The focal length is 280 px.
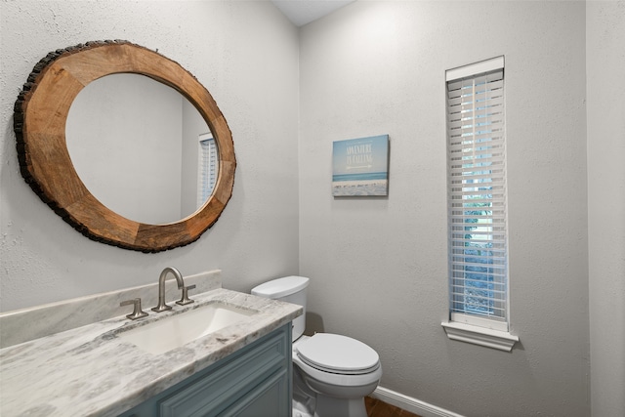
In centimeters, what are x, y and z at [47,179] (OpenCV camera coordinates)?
(-90, -10, 94)

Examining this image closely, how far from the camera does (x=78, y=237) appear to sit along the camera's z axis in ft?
3.41

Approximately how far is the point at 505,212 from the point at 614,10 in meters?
0.91

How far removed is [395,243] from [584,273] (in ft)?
2.96

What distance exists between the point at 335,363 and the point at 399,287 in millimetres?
655

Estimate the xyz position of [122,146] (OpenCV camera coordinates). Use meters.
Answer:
(-0.81, -0.26, 1.18)

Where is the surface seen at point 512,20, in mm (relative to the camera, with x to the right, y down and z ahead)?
(1067, -1002, 1473)

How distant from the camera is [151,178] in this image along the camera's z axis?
1279 mm

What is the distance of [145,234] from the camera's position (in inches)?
47.7

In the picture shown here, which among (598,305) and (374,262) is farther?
(374,262)

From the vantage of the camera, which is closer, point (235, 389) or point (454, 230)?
point (235, 389)

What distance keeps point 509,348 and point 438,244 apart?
0.62 metres

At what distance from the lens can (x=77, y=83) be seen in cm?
102

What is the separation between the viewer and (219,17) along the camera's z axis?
1581 millimetres

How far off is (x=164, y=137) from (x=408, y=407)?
6.92ft

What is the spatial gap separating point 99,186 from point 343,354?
1390 mm

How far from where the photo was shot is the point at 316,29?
2137 mm

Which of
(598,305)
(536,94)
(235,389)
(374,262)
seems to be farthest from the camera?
(374,262)

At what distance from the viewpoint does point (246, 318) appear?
1165 millimetres

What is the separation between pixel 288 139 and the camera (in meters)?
2.11

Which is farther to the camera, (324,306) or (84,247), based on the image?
(324,306)

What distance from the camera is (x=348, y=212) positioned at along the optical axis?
1.97 metres

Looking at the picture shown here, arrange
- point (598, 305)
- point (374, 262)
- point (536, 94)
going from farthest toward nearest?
point (374, 262) > point (536, 94) > point (598, 305)
